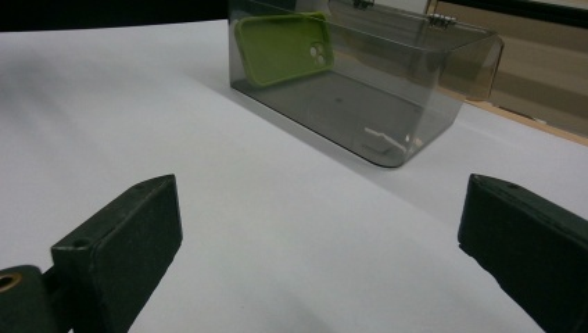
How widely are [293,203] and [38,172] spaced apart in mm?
179

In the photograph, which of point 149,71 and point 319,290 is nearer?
point 319,290

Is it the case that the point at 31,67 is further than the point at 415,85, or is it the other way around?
the point at 31,67

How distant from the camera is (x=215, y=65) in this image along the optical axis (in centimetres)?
41.3

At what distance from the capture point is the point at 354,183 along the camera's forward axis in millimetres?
236

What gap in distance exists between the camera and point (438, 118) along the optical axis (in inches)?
10.88

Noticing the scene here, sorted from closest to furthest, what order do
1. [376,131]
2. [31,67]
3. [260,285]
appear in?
[260,285]
[376,131]
[31,67]

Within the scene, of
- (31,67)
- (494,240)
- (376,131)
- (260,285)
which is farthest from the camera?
(31,67)

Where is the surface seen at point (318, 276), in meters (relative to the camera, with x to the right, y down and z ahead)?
(0.014, 0.061, 0.166)

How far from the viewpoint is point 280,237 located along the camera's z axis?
18.5 cm

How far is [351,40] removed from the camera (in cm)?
22.5

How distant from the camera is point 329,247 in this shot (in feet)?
0.601

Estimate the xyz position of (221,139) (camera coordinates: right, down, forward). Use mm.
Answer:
(-64, -24, 267)

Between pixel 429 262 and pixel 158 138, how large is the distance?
0.227 meters

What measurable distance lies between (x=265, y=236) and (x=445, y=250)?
0.375 feet

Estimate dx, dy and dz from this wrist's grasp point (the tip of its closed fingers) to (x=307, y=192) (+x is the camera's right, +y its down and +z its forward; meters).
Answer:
(0.001, 0.013, 0.110)

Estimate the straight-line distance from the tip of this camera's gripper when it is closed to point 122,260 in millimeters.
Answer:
68

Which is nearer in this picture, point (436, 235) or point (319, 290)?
point (319, 290)

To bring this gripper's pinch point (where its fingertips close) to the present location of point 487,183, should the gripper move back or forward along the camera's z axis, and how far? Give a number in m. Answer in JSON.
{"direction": "back", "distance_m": 0.027}

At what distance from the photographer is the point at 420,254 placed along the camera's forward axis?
18.6cm

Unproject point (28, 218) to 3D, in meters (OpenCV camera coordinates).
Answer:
(-0.156, 0.031, 0.176)

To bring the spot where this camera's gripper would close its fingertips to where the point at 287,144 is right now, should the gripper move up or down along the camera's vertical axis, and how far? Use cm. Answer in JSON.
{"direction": "up", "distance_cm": 2.5}

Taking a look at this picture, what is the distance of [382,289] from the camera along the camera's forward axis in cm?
16.4

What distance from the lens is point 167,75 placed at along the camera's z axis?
0.368m

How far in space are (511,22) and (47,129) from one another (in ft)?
4.729

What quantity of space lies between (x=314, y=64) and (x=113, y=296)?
235mm

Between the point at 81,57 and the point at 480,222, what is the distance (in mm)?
469
